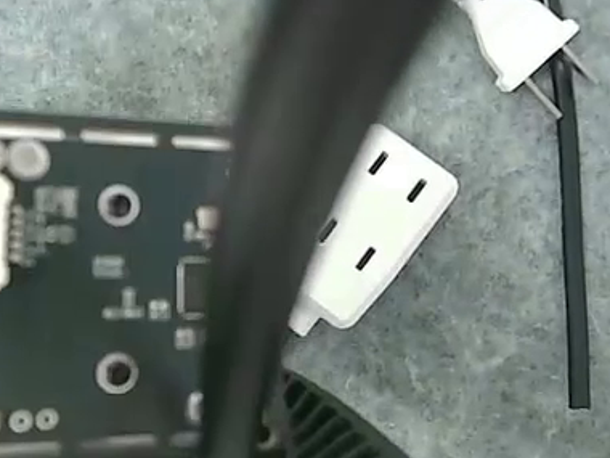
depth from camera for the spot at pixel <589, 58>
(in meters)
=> 0.216 meters
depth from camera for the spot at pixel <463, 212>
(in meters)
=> 0.211 meters
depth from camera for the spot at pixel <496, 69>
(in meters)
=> 0.211 meters
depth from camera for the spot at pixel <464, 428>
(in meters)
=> 0.207 meters
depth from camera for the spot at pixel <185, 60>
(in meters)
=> 0.210 meters
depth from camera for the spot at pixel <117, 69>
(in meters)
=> 0.209 meters
